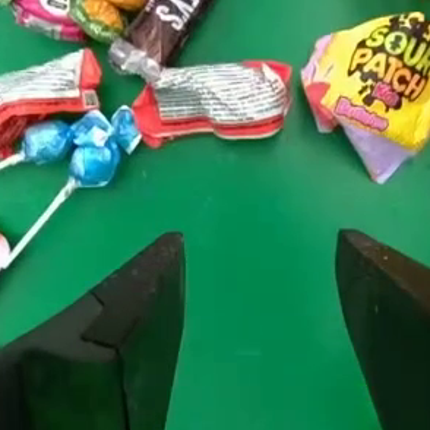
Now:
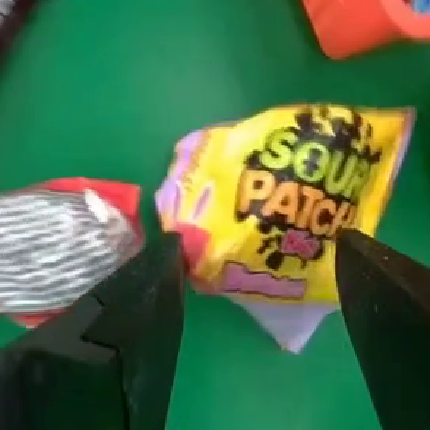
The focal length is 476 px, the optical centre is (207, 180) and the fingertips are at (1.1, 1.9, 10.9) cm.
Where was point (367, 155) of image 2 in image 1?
out of view
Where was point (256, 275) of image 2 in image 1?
[356, 108]
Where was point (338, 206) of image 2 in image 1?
[412, 75]
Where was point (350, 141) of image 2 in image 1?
[422, 33]
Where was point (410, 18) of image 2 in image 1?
out of view
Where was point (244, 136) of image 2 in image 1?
[357, 33]
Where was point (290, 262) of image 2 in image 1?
[378, 104]
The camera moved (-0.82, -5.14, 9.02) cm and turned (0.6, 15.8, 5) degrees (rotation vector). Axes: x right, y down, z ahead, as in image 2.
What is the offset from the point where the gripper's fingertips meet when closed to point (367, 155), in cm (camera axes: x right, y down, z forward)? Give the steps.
Same point in image 1: out of view, so can't triangulate
Estimated depth ≈ 11.5 cm
Right of the camera = (x - centre x) × depth / focal length = (367 - 207) × 11.5 / 476 = 3.9 cm
Down from the camera = (y - centre y) × depth / focal length = (155 - 180) × 11.5 / 476 = -0.6 cm
Offset = (right, down, depth) - fingertips = (3.9, -0.6, 11.5) - (1.1, 1.9, 10.9) = (2.8, -2.5, 0.6) cm
Is that point where the fingertips would close? no
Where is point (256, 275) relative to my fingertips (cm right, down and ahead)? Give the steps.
Same point in image 1: (356, 108)
Lens distortion: small
Corrected for the turn = (356, 108) rotated by (-0.6, -15.8, -5) degrees = (214, 110)
Parallax in y = 110 - 275 = -165 px
Pixels from centre = 110 - 180 = -70 px
Depth = (focal length × move down - pixels from centre × move ahead) / parallax = (476 × (-5.14) - (-70) × 9.02) / (-165) = (-2446.64 - (-631.4)) / (-165) = -1815.24 / (-165) = 11.0 cm
Right of the camera = (x - centre x) × depth / focal length = (256 - 207) × 11.0 / 476 = 1.1 cm
Down from the camera = (y - centre y) × depth / focal length = (275 - 180) × 11.0 / 476 = 2.2 cm
Offset = (right, down, depth) - fingertips = (1.1, 2.2, 11.0) - (1.1, 1.9, 10.9) = (0.0, 0.3, 0.1) cm
Is that point where the fingertips would close? yes
